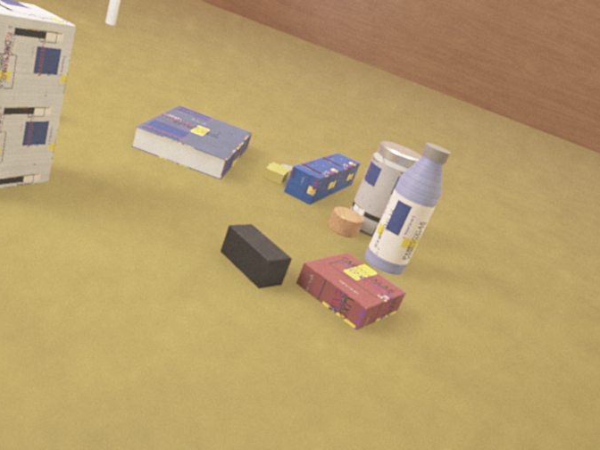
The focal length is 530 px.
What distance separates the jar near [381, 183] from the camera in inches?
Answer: 28 in.
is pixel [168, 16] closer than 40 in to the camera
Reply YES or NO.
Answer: NO.
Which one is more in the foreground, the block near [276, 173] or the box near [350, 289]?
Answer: The box.
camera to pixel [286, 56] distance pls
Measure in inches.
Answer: 98 in.
